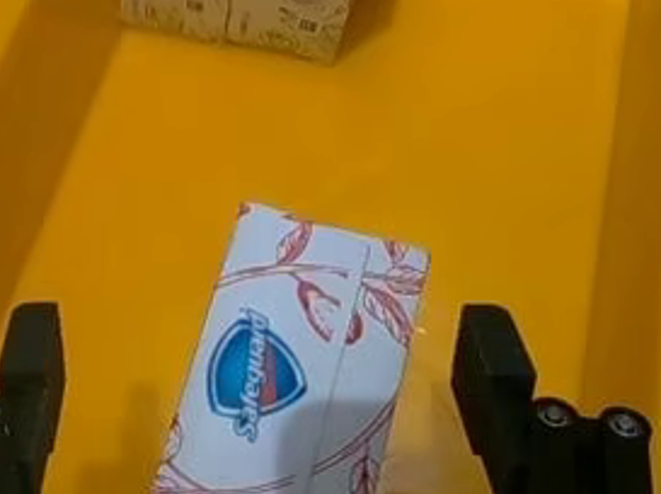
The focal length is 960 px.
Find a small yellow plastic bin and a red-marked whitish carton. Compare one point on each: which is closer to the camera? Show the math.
Small yellow plastic bin: at (519, 110), depth: about 29.3 cm
Red-marked whitish carton: at (277, 446), depth: about 15.2 cm
Compare the depths: 15.2 < 29.3
Closer: red-marked whitish carton
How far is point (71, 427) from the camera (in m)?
0.258
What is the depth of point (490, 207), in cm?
27.8
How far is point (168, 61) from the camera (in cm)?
31.1
